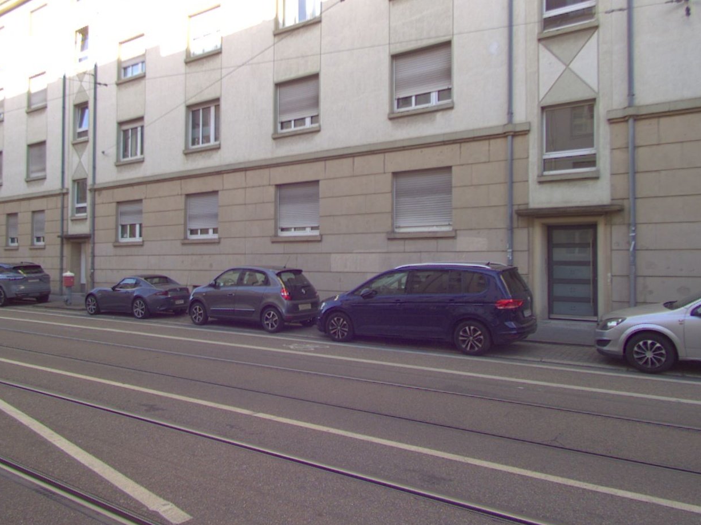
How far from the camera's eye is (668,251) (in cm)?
1278

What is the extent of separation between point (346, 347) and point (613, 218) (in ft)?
21.6

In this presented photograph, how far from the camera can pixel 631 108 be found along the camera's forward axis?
509 inches

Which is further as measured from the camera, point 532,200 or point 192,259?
point 192,259

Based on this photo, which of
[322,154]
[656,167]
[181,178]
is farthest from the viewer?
[181,178]

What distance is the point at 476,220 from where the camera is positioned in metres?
14.7

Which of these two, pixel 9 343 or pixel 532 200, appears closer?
pixel 9 343

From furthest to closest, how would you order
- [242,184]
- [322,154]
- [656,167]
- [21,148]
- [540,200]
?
[21,148]
[242,184]
[322,154]
[540,200]
[656,167]

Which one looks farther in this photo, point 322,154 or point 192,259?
point 192,259

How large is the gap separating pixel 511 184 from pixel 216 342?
7888 mm

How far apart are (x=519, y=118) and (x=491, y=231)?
270 cm

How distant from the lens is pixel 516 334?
34.6 feet

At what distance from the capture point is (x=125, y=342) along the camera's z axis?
10596 millimetres

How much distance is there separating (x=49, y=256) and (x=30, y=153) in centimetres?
547

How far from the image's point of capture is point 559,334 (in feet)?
41.6

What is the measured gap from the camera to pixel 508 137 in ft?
47.2

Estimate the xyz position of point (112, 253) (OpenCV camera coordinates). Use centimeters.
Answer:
(-975, -34, 2229)

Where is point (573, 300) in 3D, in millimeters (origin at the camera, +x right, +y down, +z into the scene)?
(5116, 860, 14138)

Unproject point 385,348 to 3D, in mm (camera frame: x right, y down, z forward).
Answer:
(649, 1641, 11393)

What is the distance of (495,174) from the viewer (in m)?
14.5

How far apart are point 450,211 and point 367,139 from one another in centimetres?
315

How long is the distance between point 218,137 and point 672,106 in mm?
13442

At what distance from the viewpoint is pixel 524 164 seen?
14.2 meters
